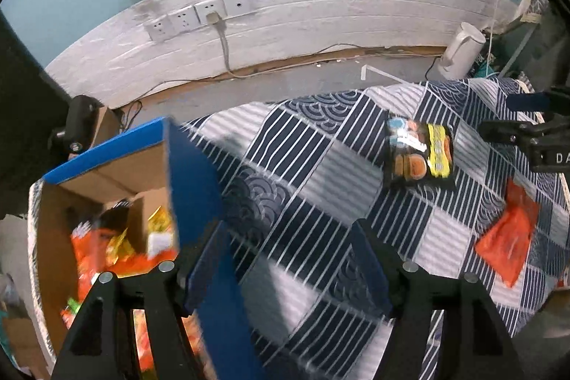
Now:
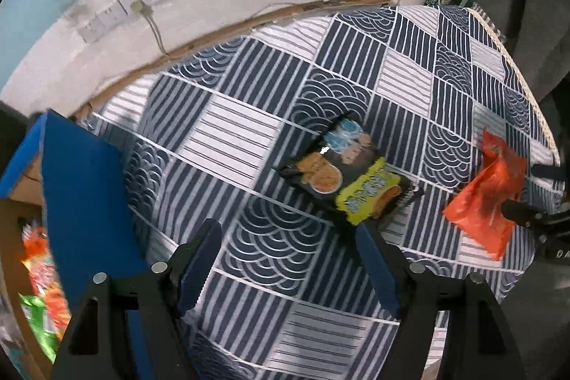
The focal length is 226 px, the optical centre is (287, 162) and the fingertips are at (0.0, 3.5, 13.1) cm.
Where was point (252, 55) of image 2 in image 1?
[366, 111]
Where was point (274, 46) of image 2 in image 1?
[382, 107]
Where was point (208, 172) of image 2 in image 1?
[324, 213]
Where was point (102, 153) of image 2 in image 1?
[207, 171]
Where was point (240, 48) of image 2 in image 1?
[356, 102]
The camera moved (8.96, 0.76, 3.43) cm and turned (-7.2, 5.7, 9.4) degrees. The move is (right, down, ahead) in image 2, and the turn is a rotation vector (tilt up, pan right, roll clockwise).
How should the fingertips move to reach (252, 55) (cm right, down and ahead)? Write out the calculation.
In image 1: (366, 111)
Lens distortion: too large to triangulate
Depth by eye ≈ 21.3 cm
Right of the camera ≈ -3.6 cm
Down from the camera ≈ -11.0 cm
From the fingertips = (right, down, depth) − fingertips = (-3.6, -11.0, 21.3) − (0.0, 3.5, 13.1) = (-3.6, -14.5, 8.2) cm
Between the fingers? no
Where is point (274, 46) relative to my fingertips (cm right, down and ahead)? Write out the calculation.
In image 1: (382, 107)
Lens distortion: too large to triangulate
Depth by eye ≈ 21.8 cm
Right of the camera ≈ -1.4 cm
Down from the camera ≈ -12.2 cm
From the fingertips = (right, down, depth) − fingertips = (-1.4, -12.2, 21.8) − (0.0, 3.5, 13.1) = (-1.4, -15.7, 8.7) cm
Between the fingers? no
